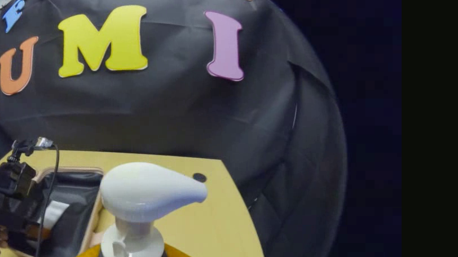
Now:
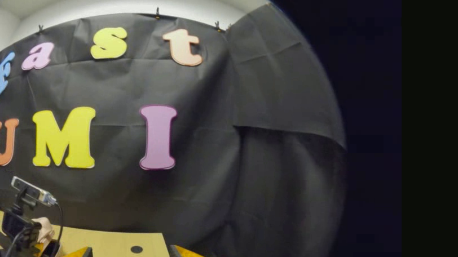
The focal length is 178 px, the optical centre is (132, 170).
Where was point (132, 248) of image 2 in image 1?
[194, 176]
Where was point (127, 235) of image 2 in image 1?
[185, 159]
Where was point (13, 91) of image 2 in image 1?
[29, 15]
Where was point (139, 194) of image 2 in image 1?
[200, 107]
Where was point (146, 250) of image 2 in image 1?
[210, 179]
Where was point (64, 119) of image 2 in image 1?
[103, 19]
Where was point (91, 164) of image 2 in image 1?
[143, 64]
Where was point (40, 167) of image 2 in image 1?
[70, 77]
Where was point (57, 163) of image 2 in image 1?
[94, 67]
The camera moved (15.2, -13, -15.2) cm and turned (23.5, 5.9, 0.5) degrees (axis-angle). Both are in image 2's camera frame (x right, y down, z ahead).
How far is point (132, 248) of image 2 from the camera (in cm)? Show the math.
Match in image 1: (194, 176)
Lens distortion: too large to triangulate
Depth by eye ≈ 73.1 cm
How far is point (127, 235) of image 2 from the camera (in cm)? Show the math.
Match in image 1: (185, 159)
Lens distortion: too large to triangulate
Depth by eye ≈ 84.7 cm
